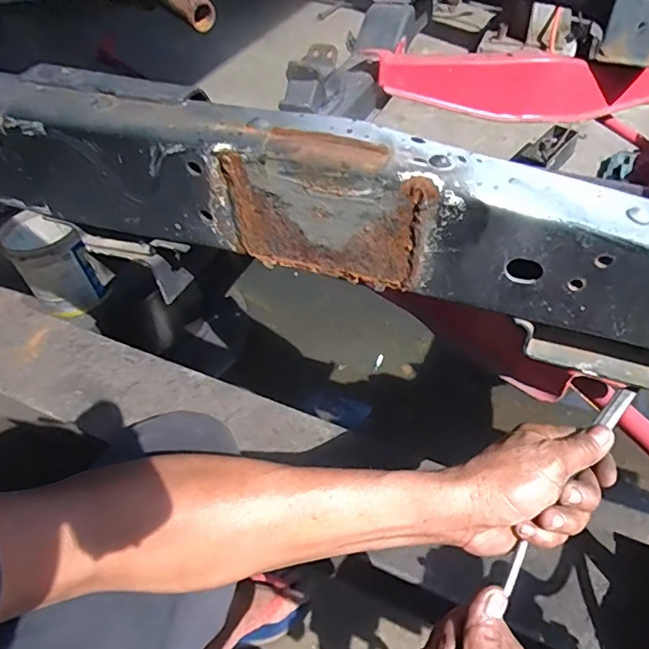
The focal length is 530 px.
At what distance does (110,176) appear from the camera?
1.364ft

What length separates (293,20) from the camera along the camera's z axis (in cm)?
223.0

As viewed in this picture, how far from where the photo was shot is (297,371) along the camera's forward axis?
1168 mm

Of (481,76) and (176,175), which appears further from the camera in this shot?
(481,76)

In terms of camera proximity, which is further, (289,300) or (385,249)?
(289,300)

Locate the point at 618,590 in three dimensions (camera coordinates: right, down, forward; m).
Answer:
(0.275, 0.248, 0.466)

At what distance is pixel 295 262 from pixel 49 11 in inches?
26.42

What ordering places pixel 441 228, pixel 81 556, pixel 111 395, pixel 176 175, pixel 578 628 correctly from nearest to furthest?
pixel 81 556, pixel 441 228, pixel 176 175, pixel 578 628, pixel 111 395

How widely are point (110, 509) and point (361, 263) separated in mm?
230

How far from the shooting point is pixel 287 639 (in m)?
0.81

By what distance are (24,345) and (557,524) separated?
0.72 metres

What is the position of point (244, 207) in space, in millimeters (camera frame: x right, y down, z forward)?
(-57, -85, 396)

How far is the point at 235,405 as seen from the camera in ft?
2.18

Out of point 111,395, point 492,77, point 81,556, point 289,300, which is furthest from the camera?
point 289,300

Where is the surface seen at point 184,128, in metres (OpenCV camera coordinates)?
(-0.095, -0.135, 0.379)

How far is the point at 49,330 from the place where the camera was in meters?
0.78

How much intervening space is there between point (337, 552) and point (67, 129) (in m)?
0.35

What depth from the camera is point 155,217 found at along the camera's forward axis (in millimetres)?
432

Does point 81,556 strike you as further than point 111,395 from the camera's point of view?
No

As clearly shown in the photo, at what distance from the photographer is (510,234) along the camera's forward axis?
336 millimetres

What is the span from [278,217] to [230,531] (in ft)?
0.71

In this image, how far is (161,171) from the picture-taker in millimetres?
398

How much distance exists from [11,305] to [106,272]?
15.42 inches
